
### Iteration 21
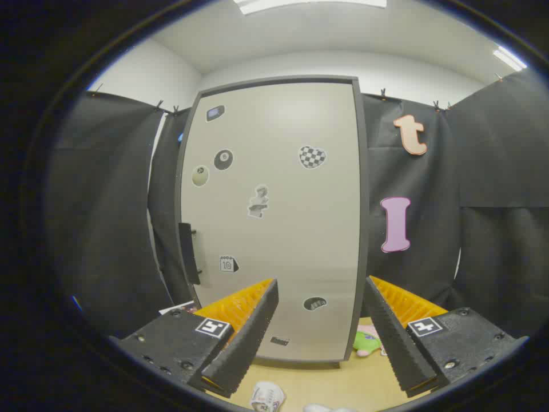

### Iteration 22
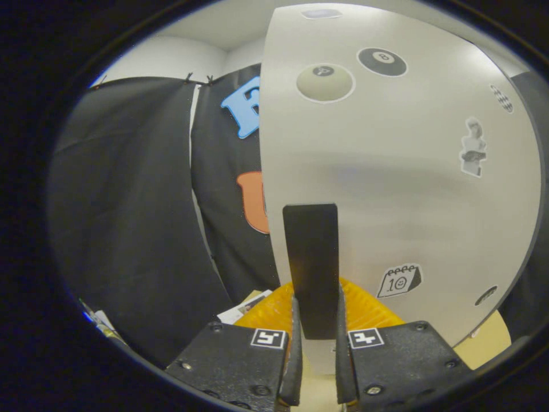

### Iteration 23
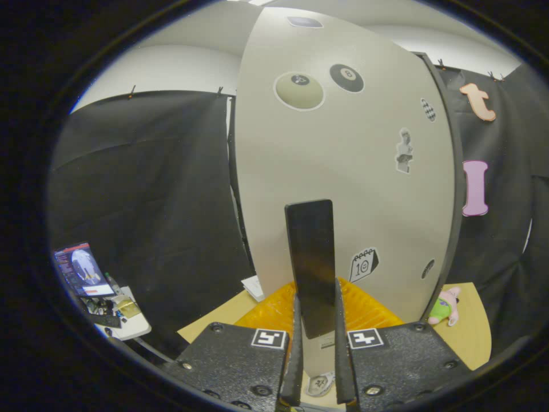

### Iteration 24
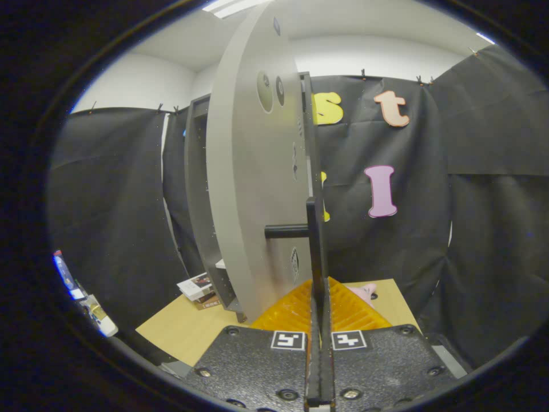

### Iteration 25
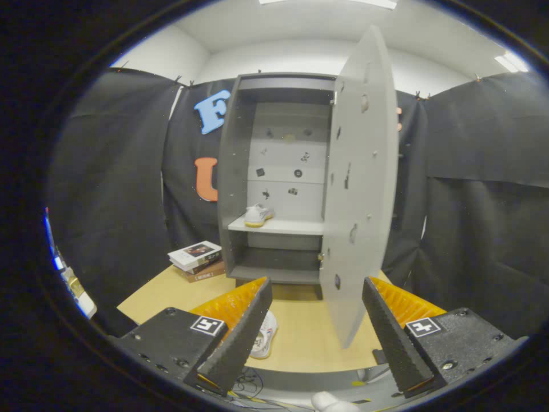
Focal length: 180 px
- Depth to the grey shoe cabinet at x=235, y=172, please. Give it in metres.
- 0.694m.
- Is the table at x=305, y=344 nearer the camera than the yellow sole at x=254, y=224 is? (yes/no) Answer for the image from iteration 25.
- Yes.
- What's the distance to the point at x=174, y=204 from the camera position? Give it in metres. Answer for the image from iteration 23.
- 0.935m.
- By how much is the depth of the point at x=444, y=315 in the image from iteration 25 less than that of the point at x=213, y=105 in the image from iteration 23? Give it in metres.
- 0.896m.
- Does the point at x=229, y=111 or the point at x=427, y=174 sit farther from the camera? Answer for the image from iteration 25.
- The point at x=427, y=174.
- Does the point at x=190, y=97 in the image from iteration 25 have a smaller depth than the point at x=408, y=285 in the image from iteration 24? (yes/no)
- No.
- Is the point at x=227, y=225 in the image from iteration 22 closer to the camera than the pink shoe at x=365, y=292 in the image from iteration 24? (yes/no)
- No.
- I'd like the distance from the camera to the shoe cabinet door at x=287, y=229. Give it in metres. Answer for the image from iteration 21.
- 0.301m.
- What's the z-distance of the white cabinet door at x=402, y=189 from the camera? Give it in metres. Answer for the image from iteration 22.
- 0.129m.
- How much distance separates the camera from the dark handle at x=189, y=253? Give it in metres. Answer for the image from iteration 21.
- 0.332m.
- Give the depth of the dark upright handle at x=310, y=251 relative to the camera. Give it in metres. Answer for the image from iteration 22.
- 0.115m.
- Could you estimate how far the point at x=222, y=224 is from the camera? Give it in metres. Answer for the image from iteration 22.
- 0.898m.
